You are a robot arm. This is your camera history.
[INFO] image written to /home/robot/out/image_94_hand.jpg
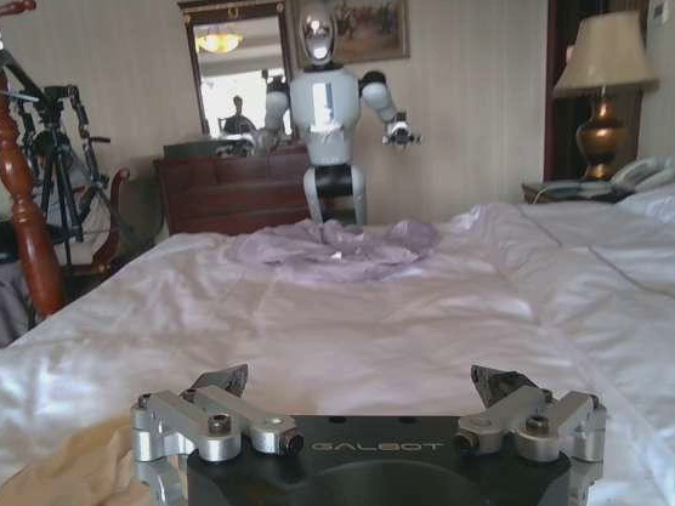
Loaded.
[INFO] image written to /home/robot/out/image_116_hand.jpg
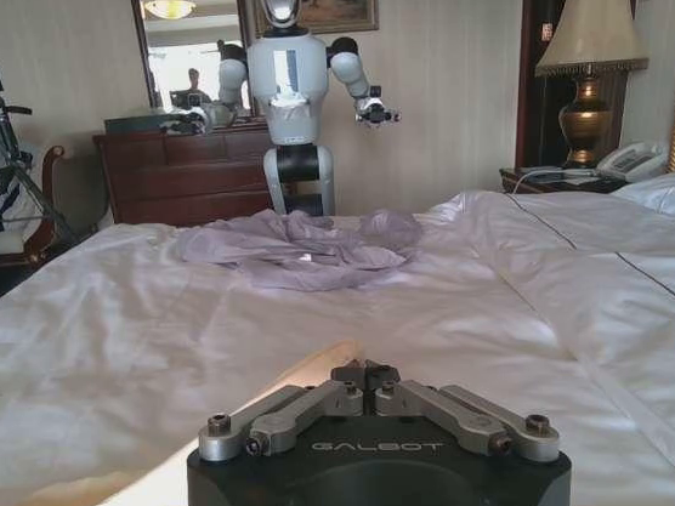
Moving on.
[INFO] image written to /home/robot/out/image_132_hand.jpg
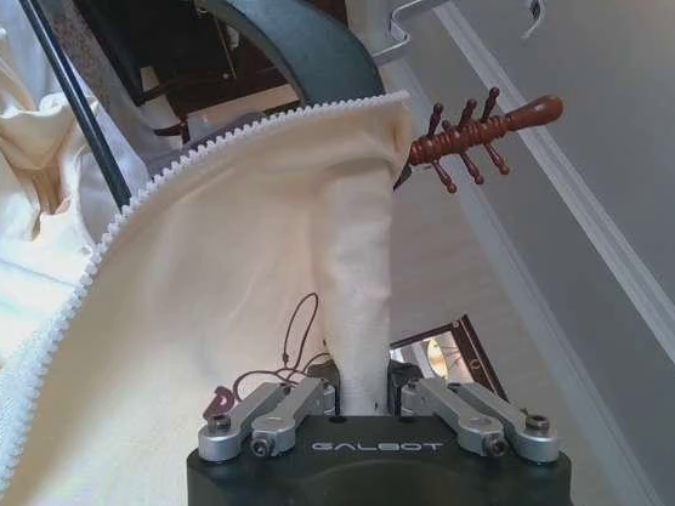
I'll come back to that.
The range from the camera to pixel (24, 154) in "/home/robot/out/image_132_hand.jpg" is 0.45 meters.
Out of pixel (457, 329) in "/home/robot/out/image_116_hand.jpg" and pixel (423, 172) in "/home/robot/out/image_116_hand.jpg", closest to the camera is pixel (457, 329) in "/home/robot/out/image_116_hand.jpg".
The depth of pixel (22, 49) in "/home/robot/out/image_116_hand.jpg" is 3.07 meters.
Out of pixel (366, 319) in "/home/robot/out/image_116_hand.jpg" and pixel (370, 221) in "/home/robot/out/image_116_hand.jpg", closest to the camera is pixel (366, 319) in "/home/robot/out/image_116_hand.jpg".
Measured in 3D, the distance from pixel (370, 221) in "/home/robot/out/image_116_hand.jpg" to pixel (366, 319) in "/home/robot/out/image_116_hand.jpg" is 0.48 meters.
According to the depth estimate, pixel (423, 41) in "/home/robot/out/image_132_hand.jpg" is 4.36 meters from the camera.
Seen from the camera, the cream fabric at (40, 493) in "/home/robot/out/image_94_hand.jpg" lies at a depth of 0.46 meters.
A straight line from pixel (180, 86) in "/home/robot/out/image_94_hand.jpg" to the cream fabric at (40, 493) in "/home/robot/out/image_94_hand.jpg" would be 3.43 meters long.
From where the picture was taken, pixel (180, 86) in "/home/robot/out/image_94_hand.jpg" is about 3.46 meters away.
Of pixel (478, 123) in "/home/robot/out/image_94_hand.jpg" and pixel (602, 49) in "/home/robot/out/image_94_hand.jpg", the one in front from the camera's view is pixel (602, 49) in "/home/robot/out/image_94_hand.jpg".
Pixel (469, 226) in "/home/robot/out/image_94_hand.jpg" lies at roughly 1.67 meters from the camera.
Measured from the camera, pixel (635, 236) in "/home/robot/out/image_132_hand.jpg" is 2.61 meters away.
